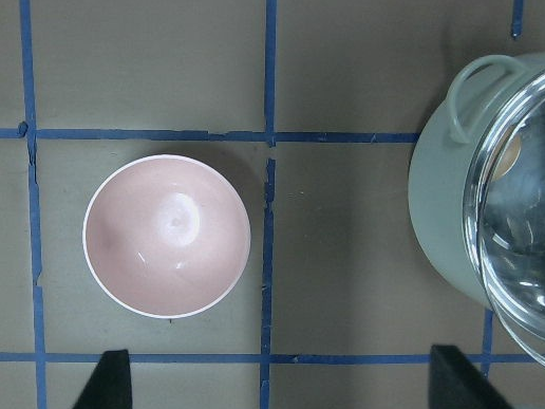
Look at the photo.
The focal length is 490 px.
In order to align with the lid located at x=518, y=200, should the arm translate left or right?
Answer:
Right, as far as I can tell.
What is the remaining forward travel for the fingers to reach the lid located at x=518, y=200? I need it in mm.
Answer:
Something like 310 mm.
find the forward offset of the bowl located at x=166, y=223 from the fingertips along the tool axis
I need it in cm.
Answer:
The bowl located at x=166, y=223: 33.3 cm.
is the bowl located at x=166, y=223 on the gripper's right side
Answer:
no
